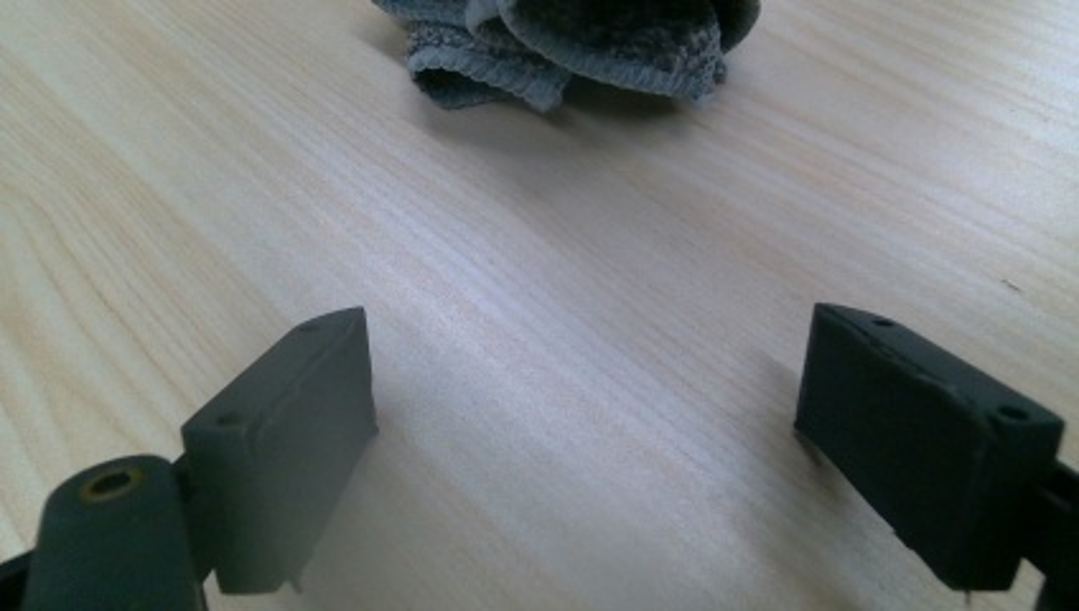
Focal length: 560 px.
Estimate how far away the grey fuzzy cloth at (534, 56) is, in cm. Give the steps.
Actual size ≈ 7.2 cm
Edge pixels: (408, 56), (721, 56)
Apparent size = 721 - 408 = 313 px
Distance = focal length · actual size / apparent size = 560 · 7.2 / 313 = 12.9 cm
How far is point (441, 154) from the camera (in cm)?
13.4
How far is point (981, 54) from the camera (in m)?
0.149
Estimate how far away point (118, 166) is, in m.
0.133
